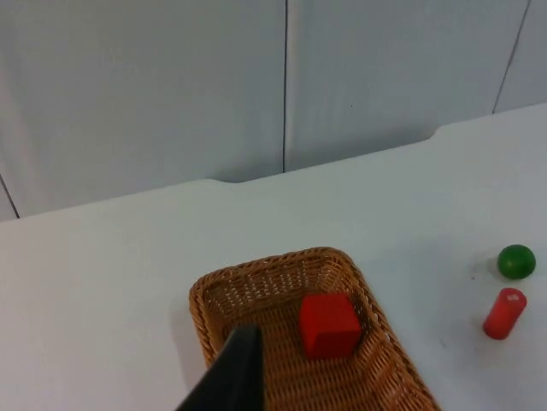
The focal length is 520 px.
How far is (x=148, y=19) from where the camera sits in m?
0.60

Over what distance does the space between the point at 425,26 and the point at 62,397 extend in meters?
0.66

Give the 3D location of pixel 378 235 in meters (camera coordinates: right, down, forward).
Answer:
(0.138, 0.029, 0.715)

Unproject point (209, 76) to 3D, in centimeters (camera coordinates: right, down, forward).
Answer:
(-8.7, -17.9, 68.3)

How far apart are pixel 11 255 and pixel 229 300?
0.31 metres

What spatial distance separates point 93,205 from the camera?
0.75 m

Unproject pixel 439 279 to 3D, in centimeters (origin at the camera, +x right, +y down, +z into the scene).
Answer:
(20.4, 8.1, 65.9)

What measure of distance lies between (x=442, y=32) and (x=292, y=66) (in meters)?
0.24

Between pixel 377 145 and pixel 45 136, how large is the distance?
51.4 cm

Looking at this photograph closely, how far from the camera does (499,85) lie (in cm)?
90.1

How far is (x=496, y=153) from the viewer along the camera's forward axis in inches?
33.84

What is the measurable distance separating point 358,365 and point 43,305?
14.54 inches

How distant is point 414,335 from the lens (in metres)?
0.60

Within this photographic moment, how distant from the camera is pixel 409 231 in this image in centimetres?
72.2

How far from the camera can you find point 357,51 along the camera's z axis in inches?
29.23

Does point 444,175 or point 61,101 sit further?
point 444,175

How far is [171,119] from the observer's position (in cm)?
70.7

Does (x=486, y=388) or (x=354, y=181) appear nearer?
(x=486, y=388)

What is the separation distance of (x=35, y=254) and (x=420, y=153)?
0.59m

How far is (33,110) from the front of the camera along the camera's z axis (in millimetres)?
628
